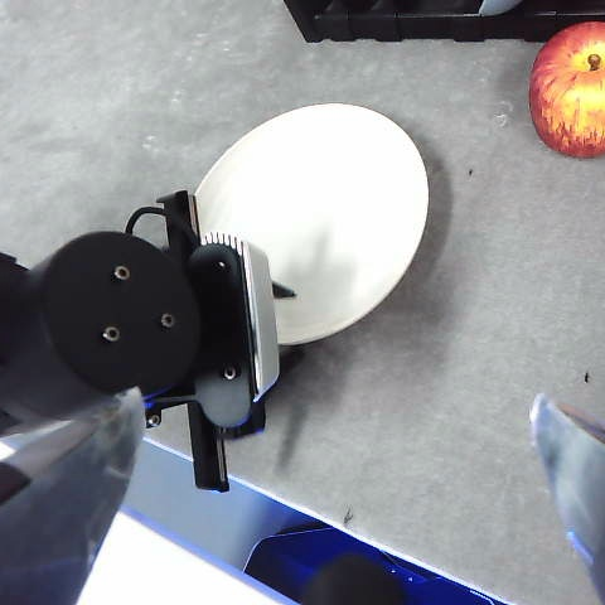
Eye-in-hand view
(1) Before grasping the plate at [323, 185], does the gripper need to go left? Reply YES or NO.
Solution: YES
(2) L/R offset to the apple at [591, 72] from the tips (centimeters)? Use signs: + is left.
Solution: -14.5
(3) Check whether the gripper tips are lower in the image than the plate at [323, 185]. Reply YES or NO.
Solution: YES
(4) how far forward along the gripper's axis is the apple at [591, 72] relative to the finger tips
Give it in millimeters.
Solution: 242
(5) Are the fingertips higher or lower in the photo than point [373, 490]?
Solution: higher
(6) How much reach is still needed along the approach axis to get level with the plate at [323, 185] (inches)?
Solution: 13.7
